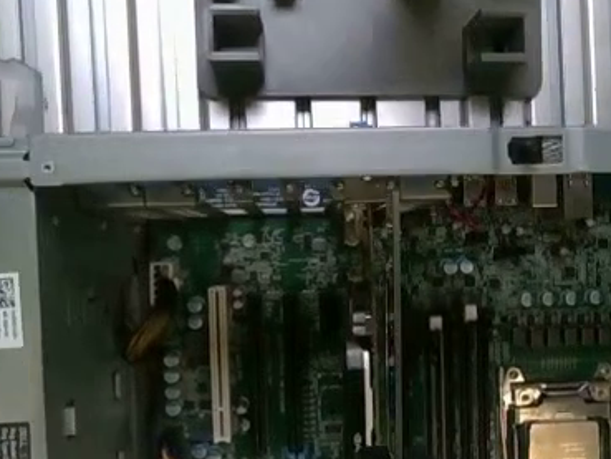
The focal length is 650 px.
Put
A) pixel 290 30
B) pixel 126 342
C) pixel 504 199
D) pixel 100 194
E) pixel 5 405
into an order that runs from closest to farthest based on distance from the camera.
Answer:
pixel 5 405 → pixel 100 194 → pixel 126 342 → pixel 504 199 → pixel 290 30

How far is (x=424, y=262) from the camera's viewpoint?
376mm

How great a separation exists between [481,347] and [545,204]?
8.9 cm

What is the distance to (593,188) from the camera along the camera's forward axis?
0.37 metres

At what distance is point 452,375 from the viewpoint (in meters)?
0.37

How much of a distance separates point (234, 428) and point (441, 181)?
18.8cm

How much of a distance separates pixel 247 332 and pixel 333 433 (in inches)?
3.00

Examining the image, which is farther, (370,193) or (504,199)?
(504,199)

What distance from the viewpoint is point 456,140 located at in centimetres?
22.6

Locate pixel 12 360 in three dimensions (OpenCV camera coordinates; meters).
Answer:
(-0.099, 0.045, 0.224)

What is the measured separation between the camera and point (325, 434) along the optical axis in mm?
367

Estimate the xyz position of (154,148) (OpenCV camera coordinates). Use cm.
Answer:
(-5.0, -2.7, 22.3)

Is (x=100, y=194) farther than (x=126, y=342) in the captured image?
No

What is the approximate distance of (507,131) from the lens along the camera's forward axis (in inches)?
8.93

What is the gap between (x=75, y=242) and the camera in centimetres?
26.2

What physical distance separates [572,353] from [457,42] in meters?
0.20

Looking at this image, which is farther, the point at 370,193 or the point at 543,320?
the point at 543,320

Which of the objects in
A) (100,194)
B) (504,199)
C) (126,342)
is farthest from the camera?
(504,199)

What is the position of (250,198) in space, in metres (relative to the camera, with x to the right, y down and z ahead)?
(-0.022, -0.013, 0.274)

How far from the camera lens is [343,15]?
0.39m

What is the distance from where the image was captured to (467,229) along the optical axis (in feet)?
1.23

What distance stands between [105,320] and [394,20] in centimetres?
24.0

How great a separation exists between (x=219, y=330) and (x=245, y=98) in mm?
139
